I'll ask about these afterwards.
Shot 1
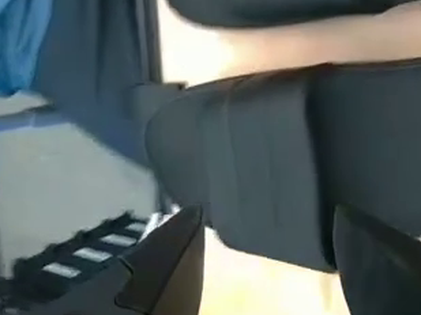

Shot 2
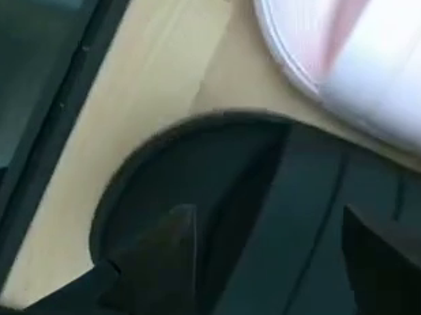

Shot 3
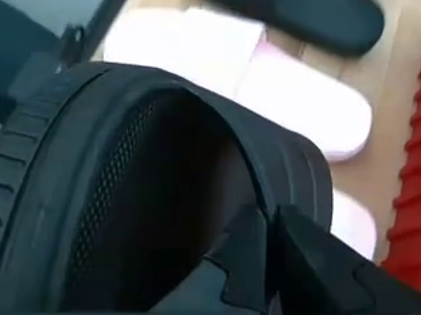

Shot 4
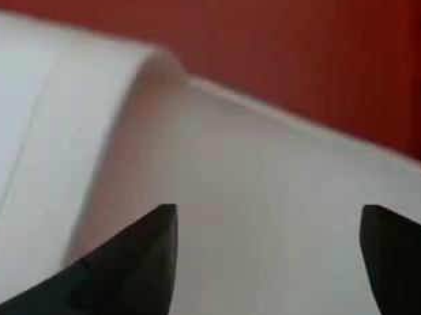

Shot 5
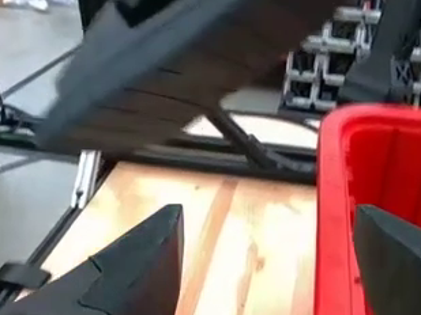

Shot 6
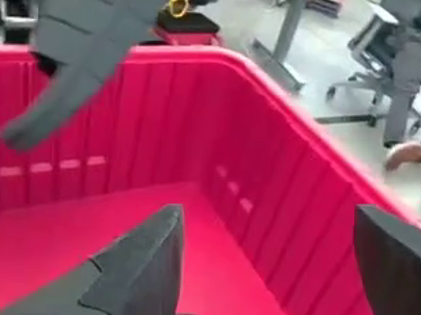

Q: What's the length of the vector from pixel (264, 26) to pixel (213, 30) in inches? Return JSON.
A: {"answer_in": 47.8}
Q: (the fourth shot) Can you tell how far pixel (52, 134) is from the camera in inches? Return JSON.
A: {"answer_in": 5.0}
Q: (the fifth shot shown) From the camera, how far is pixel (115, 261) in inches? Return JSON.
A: {"answer_in": 2.9}
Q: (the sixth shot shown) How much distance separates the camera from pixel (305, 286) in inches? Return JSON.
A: {"answer_in": 18.0}
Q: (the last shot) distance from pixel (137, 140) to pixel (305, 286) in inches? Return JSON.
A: {"answer_in": 10.0}
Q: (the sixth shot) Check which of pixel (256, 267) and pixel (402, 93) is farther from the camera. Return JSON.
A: {"answer": "pixel (402, 93)"}
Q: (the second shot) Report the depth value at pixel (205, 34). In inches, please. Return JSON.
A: {"answer_in": 8.1}
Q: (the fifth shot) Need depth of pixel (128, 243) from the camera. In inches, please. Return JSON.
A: {"answer_in": 3.2}
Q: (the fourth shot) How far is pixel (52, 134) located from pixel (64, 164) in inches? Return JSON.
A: {"answer_in": 0.4}
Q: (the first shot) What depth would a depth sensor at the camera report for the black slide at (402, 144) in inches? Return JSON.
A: {"answer_in": 8.5}
